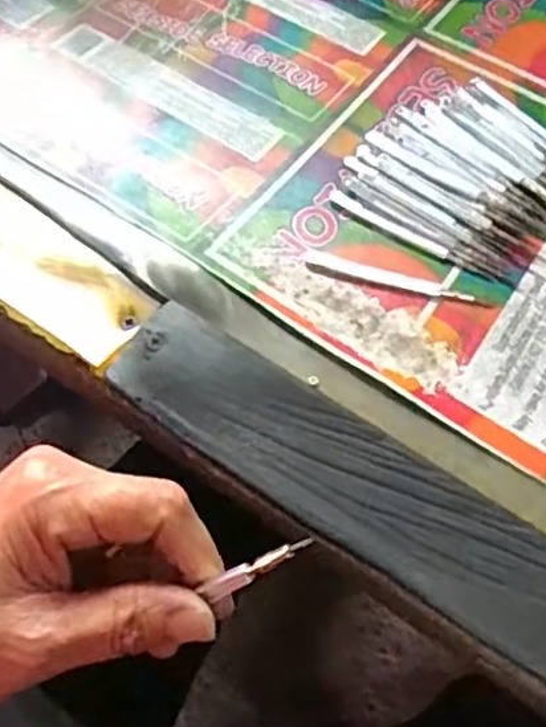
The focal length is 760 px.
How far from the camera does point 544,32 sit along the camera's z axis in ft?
1.524

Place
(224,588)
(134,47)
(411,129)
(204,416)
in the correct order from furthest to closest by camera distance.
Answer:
(134,47)
(411,129)
(204,416)
(224,588)

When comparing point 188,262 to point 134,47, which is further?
point 134,47

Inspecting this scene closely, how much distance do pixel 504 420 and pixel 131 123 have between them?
253 millimetres

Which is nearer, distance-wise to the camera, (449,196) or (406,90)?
(449,196)

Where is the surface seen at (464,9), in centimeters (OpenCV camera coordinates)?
(12.7, -23.4, 47.6)

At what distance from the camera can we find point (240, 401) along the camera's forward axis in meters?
0.331

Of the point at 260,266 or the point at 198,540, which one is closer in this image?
the point at 198,540

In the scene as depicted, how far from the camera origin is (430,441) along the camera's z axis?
0.333m

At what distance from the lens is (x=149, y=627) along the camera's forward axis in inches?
9.92

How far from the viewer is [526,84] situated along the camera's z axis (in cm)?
44.1

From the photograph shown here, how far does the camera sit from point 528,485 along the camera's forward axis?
0.326m

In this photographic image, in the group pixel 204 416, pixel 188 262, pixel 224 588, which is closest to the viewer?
pixel 224 588

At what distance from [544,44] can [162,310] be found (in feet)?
1.004

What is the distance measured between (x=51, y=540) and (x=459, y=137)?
0.297 meters

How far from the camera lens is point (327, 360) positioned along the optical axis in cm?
35.1

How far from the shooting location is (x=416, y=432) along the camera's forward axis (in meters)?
0.335

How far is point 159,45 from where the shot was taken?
446mm

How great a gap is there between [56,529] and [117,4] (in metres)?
0.349

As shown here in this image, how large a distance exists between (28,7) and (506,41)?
0.304 meters

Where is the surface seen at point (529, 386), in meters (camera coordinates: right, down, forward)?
(0.118, 0.010, 0.347)

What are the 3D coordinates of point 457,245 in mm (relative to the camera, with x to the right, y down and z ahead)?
(94, -60, 380)

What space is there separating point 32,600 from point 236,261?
7.31 inches
